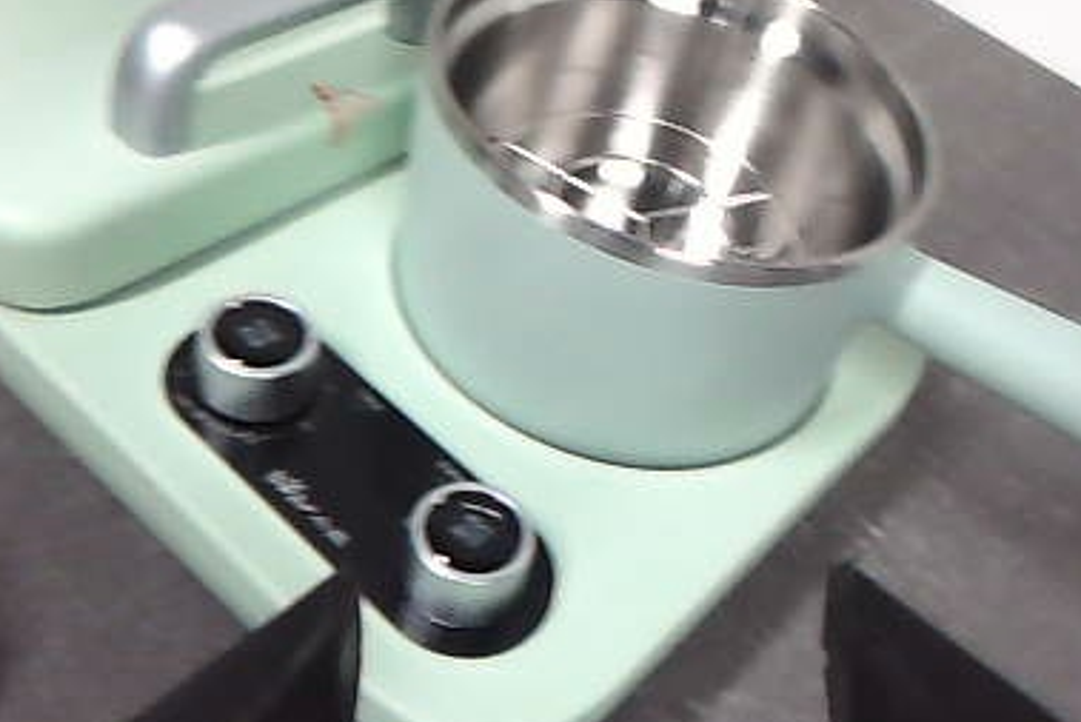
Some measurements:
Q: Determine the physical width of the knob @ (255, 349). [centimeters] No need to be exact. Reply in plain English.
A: A gripper closing on the knob @ (255, 349) needs an opening of about 3 cm.
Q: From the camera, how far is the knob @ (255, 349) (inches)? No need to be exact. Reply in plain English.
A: The depth of the knob @ (255, 349) is 14 in.
